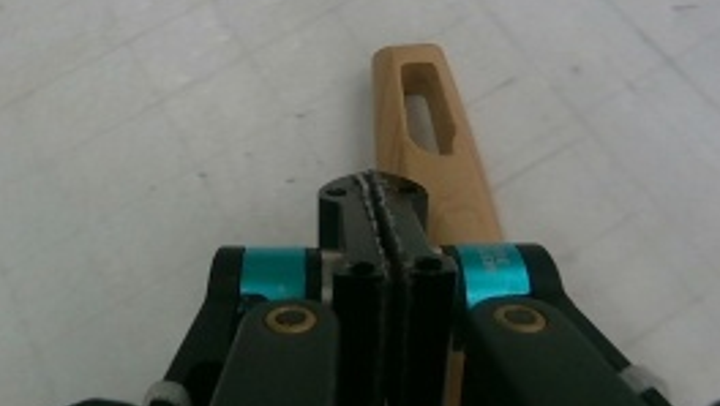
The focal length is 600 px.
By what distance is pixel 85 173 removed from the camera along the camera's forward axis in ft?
0.425

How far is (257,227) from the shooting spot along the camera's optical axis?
0.411 feet

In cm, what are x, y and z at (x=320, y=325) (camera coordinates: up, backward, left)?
(-1.4, -6.8, 0.5)

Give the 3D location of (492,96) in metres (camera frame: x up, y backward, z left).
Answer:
(0.024, -0.136, -0.029)

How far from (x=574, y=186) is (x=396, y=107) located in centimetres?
4.6

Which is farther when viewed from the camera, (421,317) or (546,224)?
(546,224)

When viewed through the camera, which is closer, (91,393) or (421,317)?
(421,317)

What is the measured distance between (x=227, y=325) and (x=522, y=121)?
85 millimetres

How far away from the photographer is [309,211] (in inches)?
4.99

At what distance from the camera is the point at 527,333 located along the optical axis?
0.222ft

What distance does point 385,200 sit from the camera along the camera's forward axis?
0.093m

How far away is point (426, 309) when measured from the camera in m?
0.075

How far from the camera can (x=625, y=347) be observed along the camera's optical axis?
11.7cm

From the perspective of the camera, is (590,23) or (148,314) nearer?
(148,314)

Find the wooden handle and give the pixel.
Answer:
[437, 140]

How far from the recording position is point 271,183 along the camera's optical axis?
0.129m

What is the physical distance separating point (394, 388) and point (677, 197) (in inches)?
3.22

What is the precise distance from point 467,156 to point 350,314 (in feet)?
0.129
